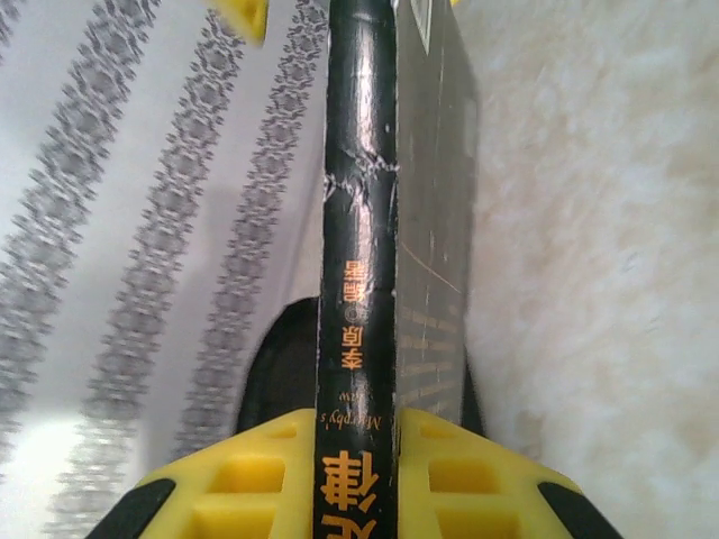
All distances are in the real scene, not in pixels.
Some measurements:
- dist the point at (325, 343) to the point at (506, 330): 38 cm
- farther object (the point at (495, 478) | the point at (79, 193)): The point at (79, 193)
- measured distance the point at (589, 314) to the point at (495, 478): 34 cm
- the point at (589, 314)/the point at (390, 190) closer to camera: The point at (390, 190)
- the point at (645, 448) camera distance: 31 cm
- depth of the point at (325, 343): 7 cm
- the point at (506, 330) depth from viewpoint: 41 cm
